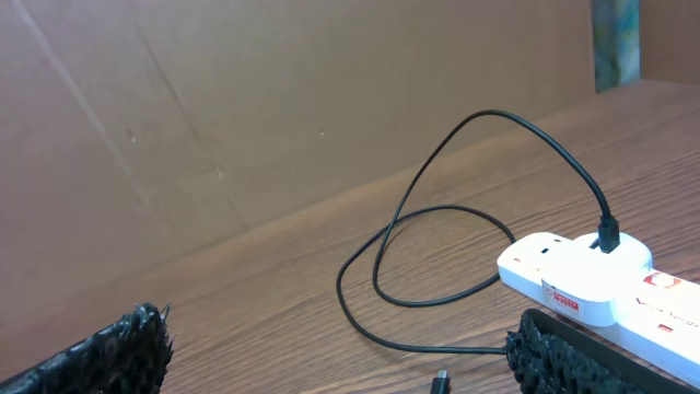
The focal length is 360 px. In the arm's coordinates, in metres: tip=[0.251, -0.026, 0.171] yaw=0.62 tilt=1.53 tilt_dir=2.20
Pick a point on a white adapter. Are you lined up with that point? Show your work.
White adapter: at (606, 289)
Spot straight below the gripper: below the image
Offset right in the image ~ 0.130 m
Offset up in the image ~ 0.112 m
Image right, in the arm's axes = (cos(yaw), sin(yaw)) = (cos(0.62), sin(0.62)) = (0.814, 0.581)
Image up, in the arm's axes = (-sin(yaw), cos(yaw)) = (-0.581, 0.814)
Move = offset right * image right + offset up * image up = 0.130 * (0.814, 0.581) + 0.112 * (-0.581, 0.814) = (0.041, 0.167) m
Goal = tip + move = (0.251, -0.026) + (0.041, 0.167) = (0.292, 0.141) m
Length of the move = sqrt(0.041**2 + 0.167**2) = 0.172 m
Lined up (within 0.02 m)? 0.172 >= 0.02, so no
